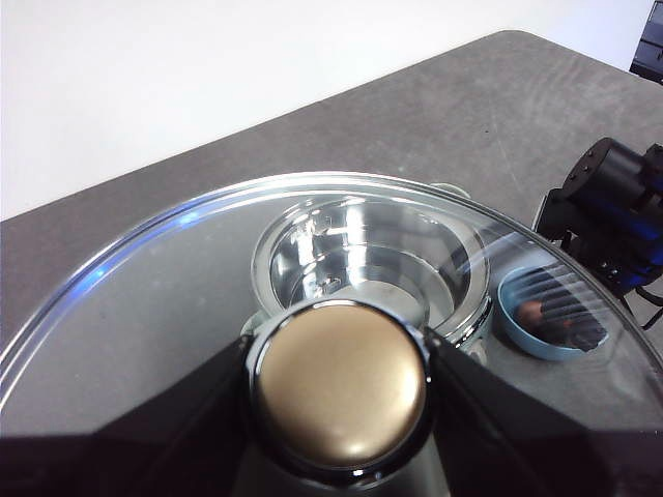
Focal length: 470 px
(1) Is the point at (164, 26) at less than 1000 millimeters from the camera? Reply YES or NO.
Solution: YES
(2) How far is the plate near (523, 335) from the point at (385, 383)? Roughly is fine.
Solution: 432 millimeters
(3) I'd like the distance from the camera to the plate near (523, 335). Roughly is fine.
Solution: 489 millimeters
(4) How much distance lies between the point at (516, 78) and the point at (304, 133), point to point? Roughly is fine.
Solution: 458 millimeters
(5) Say the depth of the point at (304, 133). Roughly is fine.
Solution: 893 millimeters
(6) Determine the additional camera distance of the point at (516, 78) over the point at (21, 240). Roughly is fine.
Solution: 240 millimeters
(7) The point at (102, 77): how much farther than the point at (385, 383)? Roughly is fine.
Solution: 629 millimeters
